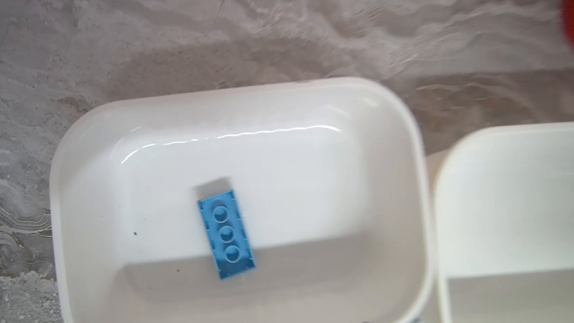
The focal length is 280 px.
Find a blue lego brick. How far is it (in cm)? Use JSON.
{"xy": [220, 212], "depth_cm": 22.9}
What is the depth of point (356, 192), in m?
0.24
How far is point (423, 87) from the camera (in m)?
0.25
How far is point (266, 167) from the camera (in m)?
0.24
